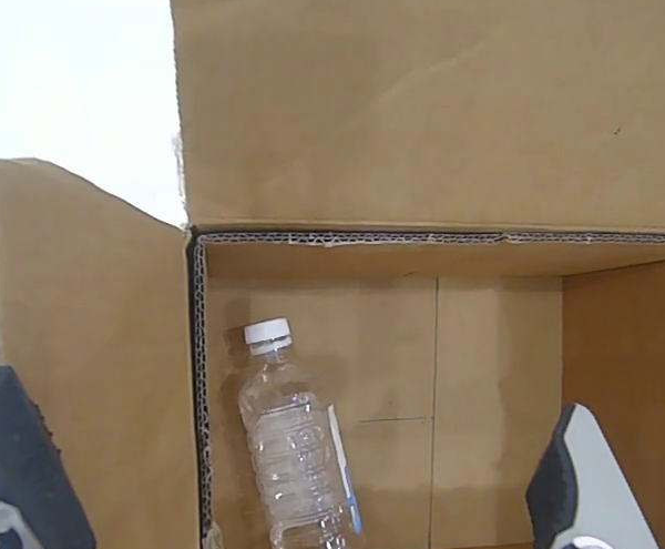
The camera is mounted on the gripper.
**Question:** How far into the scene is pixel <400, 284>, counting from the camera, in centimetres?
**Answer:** About 42 centimetres

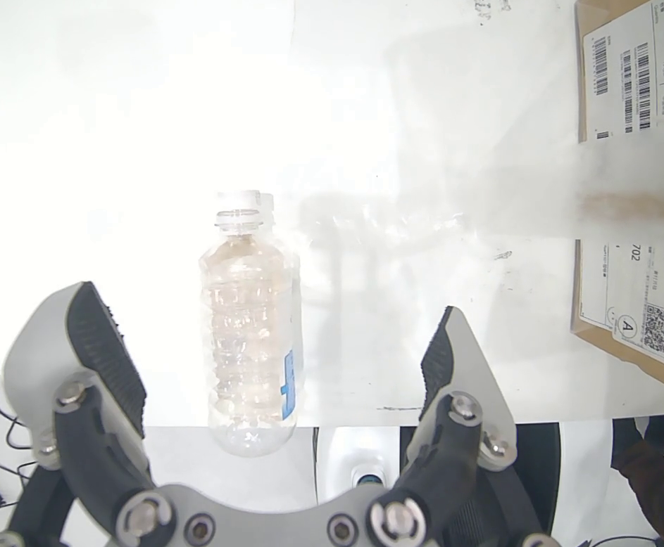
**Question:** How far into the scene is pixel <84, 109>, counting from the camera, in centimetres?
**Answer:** About 22 centimetres

